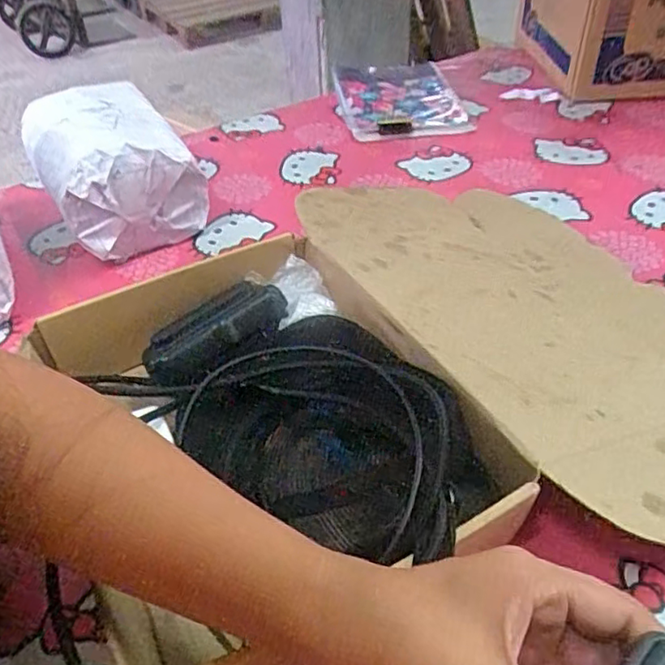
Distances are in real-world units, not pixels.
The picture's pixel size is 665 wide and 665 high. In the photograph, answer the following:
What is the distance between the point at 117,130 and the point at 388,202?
24.9 cm

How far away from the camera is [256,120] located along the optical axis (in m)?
0.792

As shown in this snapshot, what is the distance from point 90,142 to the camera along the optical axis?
52.2 centimetres

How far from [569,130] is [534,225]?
0.217 m

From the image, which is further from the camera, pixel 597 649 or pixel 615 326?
pixel 615 326

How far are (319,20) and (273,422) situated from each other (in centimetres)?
130.2

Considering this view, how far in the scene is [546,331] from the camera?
0.452m

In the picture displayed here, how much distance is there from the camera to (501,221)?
2.013 feet

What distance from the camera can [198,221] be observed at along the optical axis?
602 mm

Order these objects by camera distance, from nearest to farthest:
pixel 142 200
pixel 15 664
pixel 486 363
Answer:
pixel 15 664
pixel 486 363
pixel 142 200

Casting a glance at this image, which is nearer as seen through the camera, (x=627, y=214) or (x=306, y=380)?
(x=306, y=380)

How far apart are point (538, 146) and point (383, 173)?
0.186m

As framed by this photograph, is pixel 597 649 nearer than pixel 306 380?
Yes

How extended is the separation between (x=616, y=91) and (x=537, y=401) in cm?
51.7

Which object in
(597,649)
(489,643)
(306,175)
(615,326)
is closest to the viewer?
(489,643)

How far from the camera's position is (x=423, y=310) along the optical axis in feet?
1.448

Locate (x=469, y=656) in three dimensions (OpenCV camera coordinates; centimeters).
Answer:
(4.4, 10.4, 19.7)

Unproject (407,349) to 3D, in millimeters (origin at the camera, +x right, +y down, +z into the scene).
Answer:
(50, 11, 407)

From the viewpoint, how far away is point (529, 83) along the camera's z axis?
2.602 feet

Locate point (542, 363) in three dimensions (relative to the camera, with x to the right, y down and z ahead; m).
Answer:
(0.142, 0.021, 0.416)

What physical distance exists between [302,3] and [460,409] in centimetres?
141.0

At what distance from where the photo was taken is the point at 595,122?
2.503 feet

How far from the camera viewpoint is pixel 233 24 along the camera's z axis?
6.899 ft
